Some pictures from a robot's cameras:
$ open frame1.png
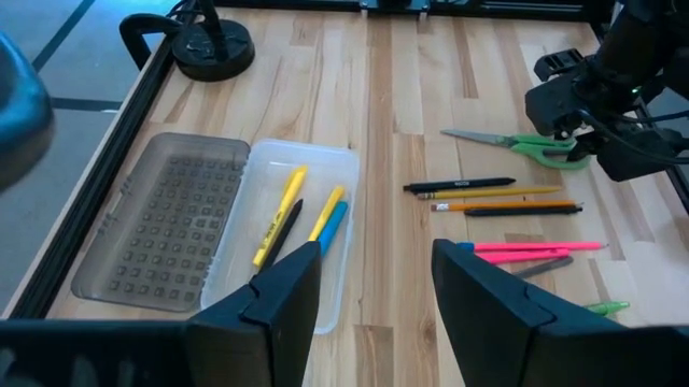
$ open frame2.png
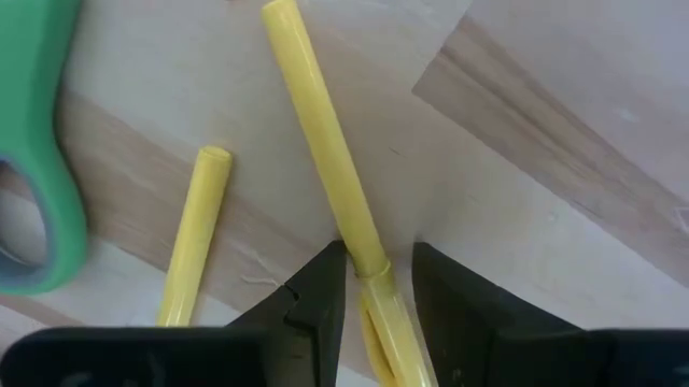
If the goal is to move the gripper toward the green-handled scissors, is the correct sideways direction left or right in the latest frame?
Left.

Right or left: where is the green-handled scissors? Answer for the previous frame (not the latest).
Right.

